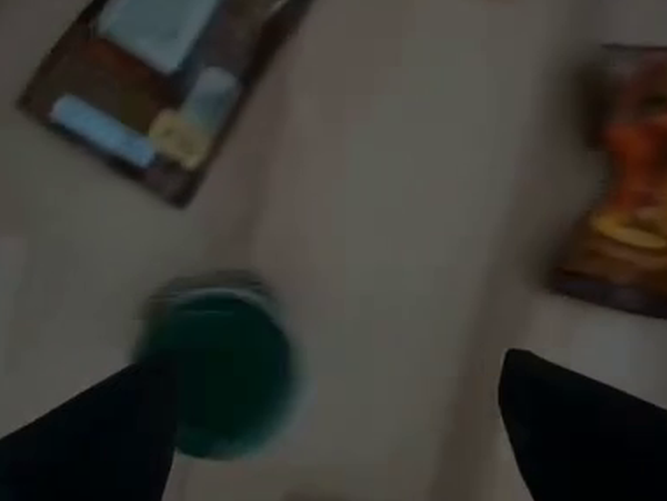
[INFO] the brown packet at (151, 69) lateral side vs the fingertips: Left
[INFO] the brown packet at (151, 69) approach depth from the fingertips: 15.4 cm
